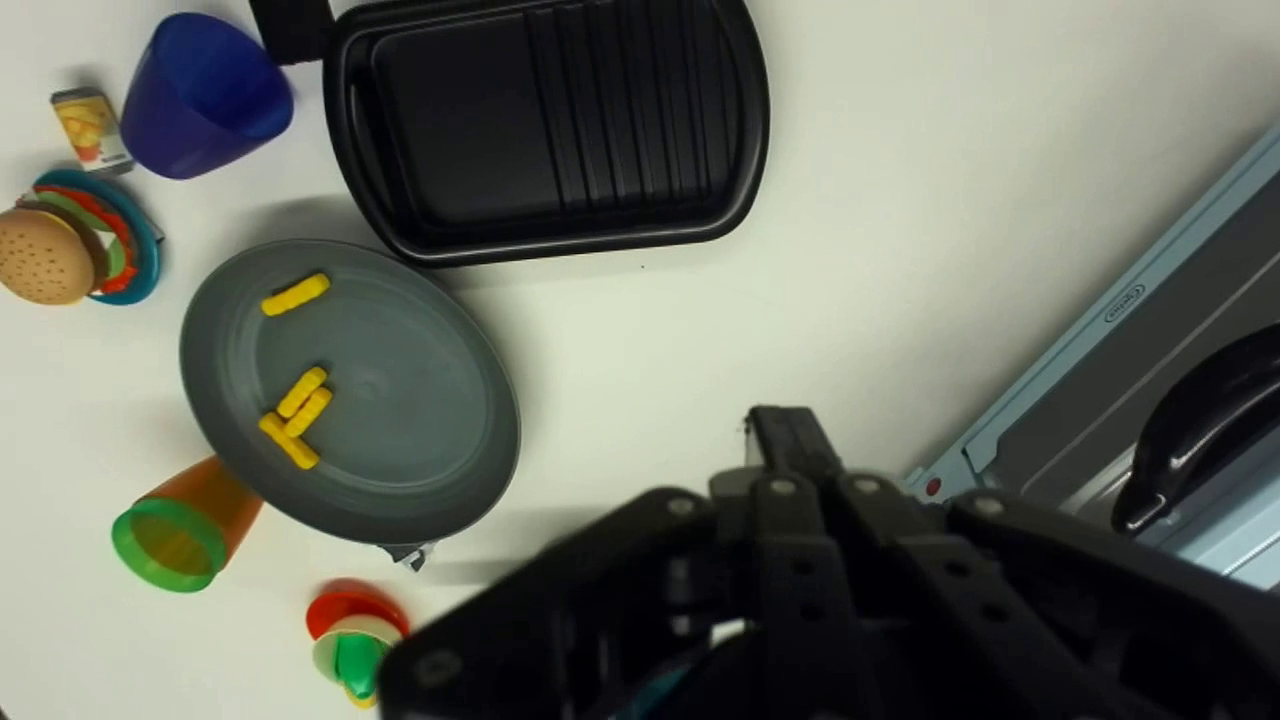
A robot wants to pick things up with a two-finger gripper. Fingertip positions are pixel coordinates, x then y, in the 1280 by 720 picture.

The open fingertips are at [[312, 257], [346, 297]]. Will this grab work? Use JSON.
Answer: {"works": false, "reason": "slips"}

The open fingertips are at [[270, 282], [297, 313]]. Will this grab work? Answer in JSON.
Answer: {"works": true}

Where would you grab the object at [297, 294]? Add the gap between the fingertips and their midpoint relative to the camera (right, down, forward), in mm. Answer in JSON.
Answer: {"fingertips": [[285, 271], [313, 311]], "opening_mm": 33, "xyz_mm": [-242, -50, 518]}

